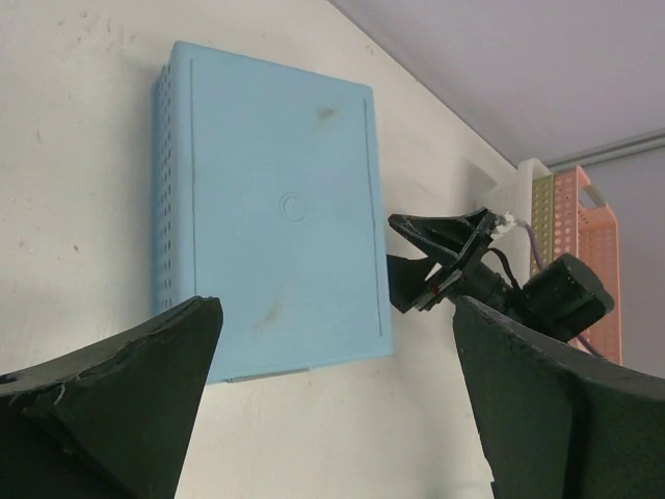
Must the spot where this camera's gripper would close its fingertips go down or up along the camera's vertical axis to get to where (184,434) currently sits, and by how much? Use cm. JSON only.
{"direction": "down", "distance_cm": 3.5}

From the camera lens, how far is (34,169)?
313 mm

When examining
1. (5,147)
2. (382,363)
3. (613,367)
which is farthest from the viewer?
(382,363)

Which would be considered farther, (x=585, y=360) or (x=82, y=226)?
(x=82, y=226)

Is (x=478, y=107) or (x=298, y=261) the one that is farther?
(x=478, y=107)

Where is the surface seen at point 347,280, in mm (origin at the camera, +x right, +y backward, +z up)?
(13, -363, -24)

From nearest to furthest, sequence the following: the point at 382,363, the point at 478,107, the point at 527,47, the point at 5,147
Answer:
the point at 5,147 < the point at 382,363 < the point at 527,47 < the point at 478,107

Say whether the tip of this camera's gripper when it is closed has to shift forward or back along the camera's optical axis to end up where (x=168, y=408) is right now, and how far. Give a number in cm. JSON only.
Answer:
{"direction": "back", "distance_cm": 4.1}

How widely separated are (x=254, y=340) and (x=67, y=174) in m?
0.204

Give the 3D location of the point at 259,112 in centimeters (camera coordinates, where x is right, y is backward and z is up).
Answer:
(-6.3, -34.5, 12.0)

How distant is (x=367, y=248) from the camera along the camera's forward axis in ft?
1.243

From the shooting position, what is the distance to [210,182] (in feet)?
1.025

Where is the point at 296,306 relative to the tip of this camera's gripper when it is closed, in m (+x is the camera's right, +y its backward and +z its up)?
(-0.030, -0.182, -0.025)

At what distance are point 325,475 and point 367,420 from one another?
0.279 ft

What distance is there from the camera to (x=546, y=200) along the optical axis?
64.4 centimetres

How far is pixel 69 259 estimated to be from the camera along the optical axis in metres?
0.321

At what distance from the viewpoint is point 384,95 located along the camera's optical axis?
2.053 feet

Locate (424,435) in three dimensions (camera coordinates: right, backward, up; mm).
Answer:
(131, -581, -260)

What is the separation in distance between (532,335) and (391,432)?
486mm

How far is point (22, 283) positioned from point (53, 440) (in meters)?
0.298

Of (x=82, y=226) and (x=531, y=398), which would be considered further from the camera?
(x=82, y=226)

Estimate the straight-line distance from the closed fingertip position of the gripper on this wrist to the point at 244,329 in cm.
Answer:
17.5

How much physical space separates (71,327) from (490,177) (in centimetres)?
76.5

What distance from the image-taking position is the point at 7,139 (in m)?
0.305

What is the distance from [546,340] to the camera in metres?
0.099

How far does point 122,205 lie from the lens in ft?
1.157

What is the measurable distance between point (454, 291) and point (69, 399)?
395mm
